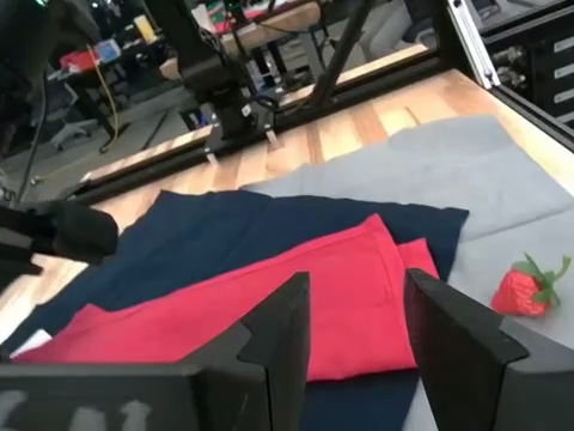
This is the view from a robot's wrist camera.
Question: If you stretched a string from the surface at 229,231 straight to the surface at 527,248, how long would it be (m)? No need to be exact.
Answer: 0.31

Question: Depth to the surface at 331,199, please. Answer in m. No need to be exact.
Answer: 0.44

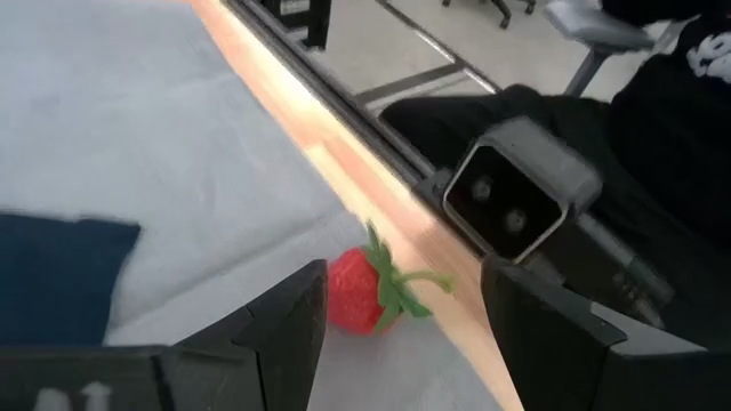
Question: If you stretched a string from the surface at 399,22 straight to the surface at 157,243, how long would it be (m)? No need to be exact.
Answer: 2.05

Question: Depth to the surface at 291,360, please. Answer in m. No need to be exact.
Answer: 0.07

